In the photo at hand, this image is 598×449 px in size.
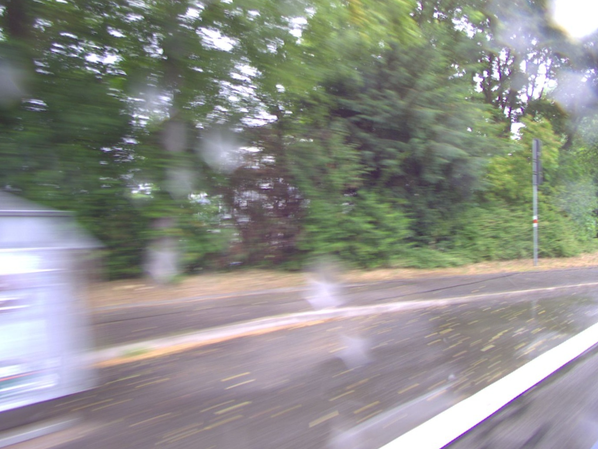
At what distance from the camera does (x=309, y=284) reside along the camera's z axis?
8049 mm

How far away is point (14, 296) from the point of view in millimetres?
5807

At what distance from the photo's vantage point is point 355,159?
9.29 m

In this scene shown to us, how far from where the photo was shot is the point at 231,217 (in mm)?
9898

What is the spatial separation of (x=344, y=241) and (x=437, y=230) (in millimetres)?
3296

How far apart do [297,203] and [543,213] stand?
28.4ft

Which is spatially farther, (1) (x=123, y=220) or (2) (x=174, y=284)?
(1) (x=123, y=220)

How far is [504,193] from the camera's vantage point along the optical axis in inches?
539

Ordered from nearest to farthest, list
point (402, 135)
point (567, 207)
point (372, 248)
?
point (372, 248), point (402, 135), point (567, 207)

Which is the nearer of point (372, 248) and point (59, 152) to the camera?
point (59, 152)

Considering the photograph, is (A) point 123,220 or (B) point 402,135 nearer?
(A) point 123,220

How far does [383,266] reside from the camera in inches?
409

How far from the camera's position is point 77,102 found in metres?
6.10

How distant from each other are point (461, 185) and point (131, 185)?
8548 mm

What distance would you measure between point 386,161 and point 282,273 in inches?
131

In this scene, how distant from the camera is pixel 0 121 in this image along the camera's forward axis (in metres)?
5.56

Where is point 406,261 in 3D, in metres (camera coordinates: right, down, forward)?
(2.57, 0.85, 10.61)

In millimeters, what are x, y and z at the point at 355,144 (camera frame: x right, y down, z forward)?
(1379, -1918, 10796)

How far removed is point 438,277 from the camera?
31.8 ft

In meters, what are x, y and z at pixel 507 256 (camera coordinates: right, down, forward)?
(6.05, 0.88, 13.01)

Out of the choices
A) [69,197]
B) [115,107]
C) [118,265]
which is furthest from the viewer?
[118,265]

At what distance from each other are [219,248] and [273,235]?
77.8 inches

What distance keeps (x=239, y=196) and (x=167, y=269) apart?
223 cm
